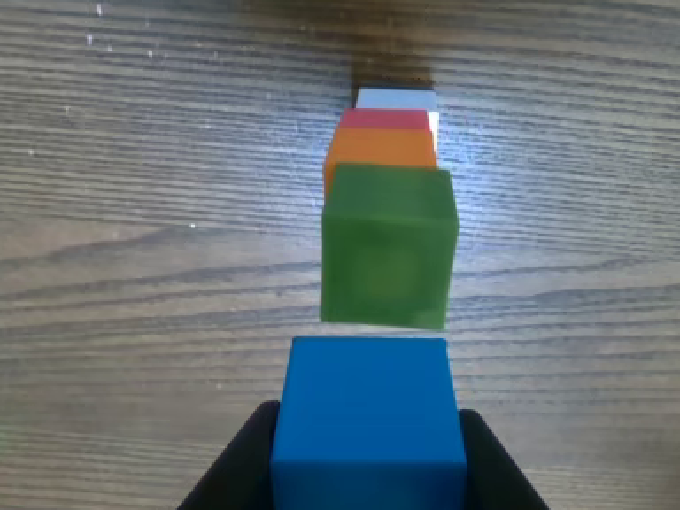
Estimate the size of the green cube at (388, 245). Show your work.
True span ~ 3.4 cm
Opposite edges: (382, 325), (394, 168)
Span in the image = sqrt((394 - 382)**2 + (325 - 168)**2) = 157 px
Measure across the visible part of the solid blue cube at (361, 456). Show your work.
True span ~ 2.5 cm
Opposite edges: (273, 456), (464, 456)
Span in the image = 464 - 273 = 191 px
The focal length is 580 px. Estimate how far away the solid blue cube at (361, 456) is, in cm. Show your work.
Depth = focal length * true span / span in the image = 580 * 2.5 / 191 = 7.6 cm
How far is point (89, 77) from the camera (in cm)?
20.1
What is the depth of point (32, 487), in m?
0.31
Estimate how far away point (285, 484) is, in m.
0.07
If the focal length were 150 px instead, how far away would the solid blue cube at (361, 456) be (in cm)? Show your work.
Depth = focal length * true span / span in the image = 150 * 2.5 / 191 = 2.0 cm
